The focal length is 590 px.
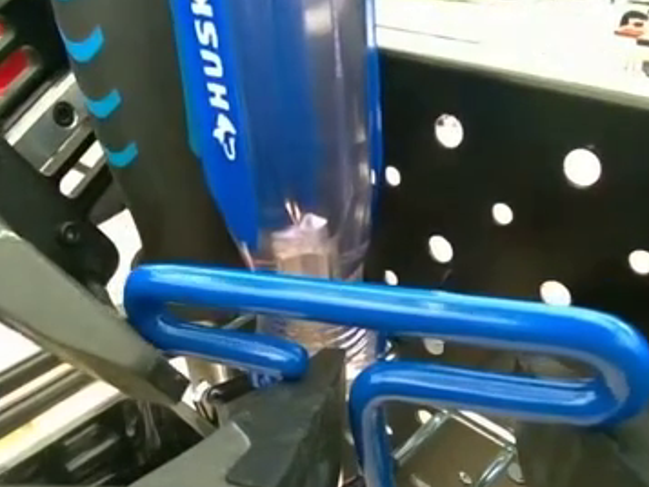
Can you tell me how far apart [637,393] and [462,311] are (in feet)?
0.074

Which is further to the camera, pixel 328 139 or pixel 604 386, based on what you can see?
pixel 328 139

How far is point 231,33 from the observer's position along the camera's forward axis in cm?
10.2

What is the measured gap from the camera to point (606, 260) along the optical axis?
0.119m

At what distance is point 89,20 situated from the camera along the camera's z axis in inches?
4.77

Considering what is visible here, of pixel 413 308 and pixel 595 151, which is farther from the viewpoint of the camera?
pixel 595 151

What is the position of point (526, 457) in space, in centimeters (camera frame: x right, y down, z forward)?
(3.3, 3.5, 9.1)

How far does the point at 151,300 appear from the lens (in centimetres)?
9.3

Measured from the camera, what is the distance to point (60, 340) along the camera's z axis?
0.375 feet

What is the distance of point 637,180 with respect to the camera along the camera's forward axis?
0.354ft

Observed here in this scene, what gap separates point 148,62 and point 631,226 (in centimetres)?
10.3

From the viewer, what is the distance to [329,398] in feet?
0.272

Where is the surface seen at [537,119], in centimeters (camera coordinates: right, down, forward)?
(4.3, -2.5, 11.6)

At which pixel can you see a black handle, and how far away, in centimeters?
(88, 46), 12.3 centimeters

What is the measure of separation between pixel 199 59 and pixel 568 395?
0.270 feet

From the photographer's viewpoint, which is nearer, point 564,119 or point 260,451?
point 260,451

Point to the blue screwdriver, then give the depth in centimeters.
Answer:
(280, 84), 10.6 centimeters

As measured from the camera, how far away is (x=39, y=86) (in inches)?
5.73

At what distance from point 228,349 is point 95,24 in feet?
0.238
